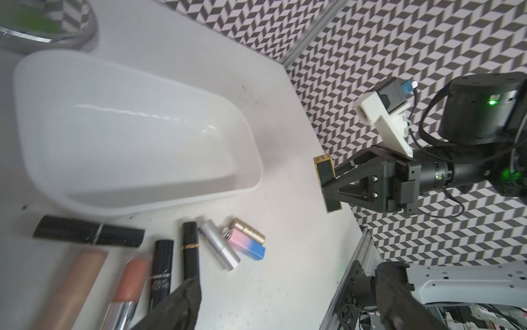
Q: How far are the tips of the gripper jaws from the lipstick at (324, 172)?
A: Looks like 17.3 cm.
